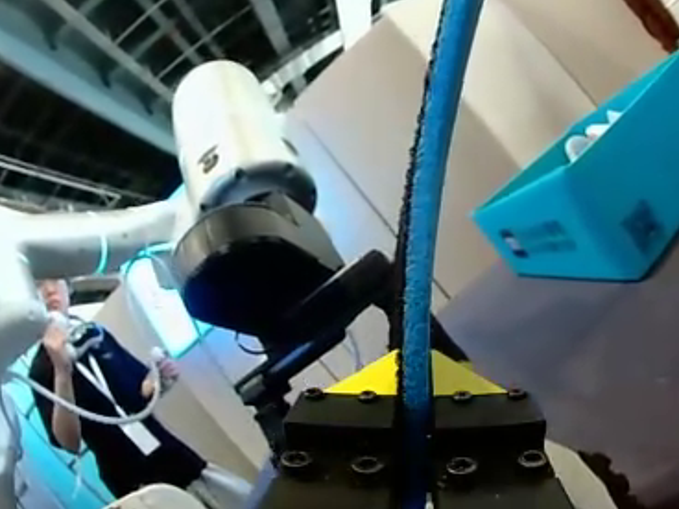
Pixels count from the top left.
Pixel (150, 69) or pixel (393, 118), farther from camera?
pixel (150, 69)
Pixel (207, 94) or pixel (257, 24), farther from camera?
pixel (257, 24)
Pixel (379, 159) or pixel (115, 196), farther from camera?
pixel (115, 196)
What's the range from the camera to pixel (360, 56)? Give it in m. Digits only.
1.74
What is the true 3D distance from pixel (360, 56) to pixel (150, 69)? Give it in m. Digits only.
4.11
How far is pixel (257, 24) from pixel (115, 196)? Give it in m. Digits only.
3.51
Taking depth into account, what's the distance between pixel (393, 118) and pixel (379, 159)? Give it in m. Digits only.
0.22
